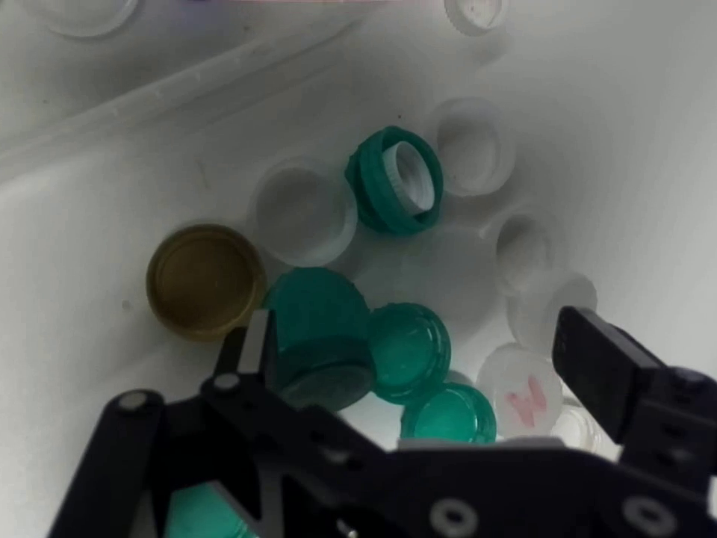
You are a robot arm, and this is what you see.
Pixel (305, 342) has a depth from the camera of 16.7 cm.
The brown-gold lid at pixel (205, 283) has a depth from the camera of 17.6 cm.
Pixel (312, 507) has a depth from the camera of 8.3 cm.
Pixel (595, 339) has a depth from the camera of 14.5 cm.
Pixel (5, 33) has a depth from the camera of 15.4 cm.
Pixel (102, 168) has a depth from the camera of 16.7 cm.
